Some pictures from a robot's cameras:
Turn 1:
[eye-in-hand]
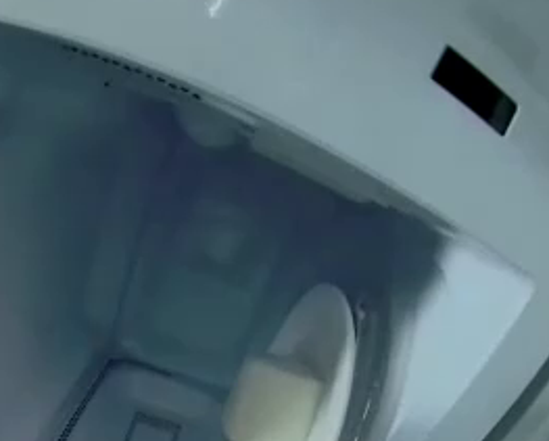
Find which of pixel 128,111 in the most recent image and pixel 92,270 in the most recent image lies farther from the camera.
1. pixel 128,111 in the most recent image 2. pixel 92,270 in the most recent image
2
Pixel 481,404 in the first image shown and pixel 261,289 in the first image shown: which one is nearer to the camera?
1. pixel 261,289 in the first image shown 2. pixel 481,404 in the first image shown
2
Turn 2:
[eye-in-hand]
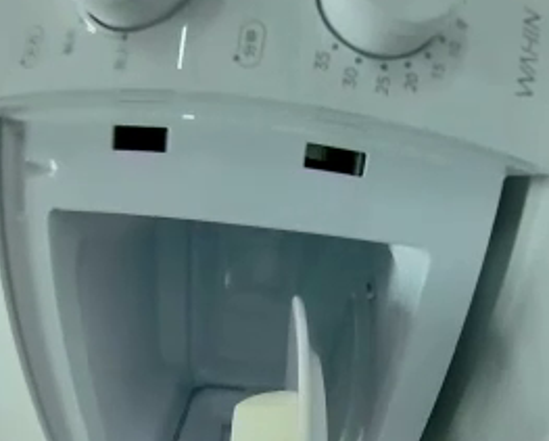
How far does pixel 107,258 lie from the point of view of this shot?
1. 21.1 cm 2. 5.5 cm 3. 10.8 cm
1
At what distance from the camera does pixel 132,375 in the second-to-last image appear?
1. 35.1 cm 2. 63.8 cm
1
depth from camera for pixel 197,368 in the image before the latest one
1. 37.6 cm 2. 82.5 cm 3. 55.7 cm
1
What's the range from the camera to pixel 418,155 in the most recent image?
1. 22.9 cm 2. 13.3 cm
2
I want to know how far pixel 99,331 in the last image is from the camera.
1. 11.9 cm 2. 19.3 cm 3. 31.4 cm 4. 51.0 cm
2
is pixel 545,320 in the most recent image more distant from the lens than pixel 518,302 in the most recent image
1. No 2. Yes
1
